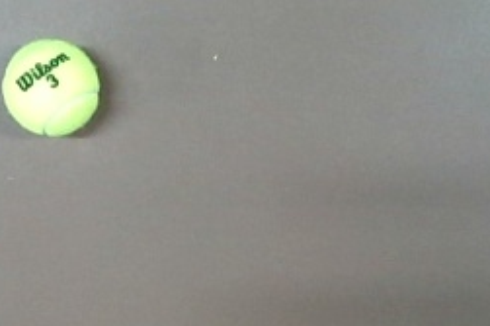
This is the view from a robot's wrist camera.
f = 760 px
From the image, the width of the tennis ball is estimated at seven centimetres.
